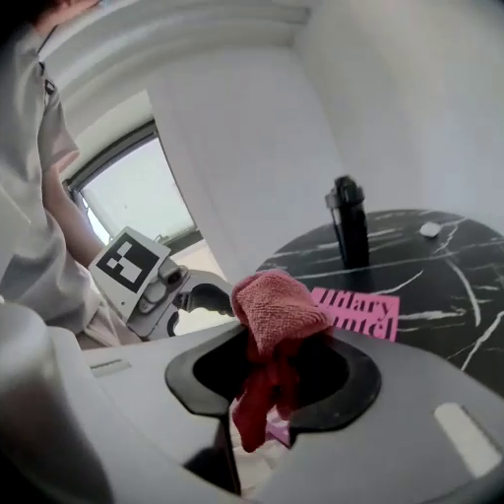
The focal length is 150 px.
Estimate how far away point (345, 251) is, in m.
0.35
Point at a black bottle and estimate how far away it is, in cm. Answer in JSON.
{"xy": [350, 221], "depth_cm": 30.1}
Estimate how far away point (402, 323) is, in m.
0.18
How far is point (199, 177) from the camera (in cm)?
64.7
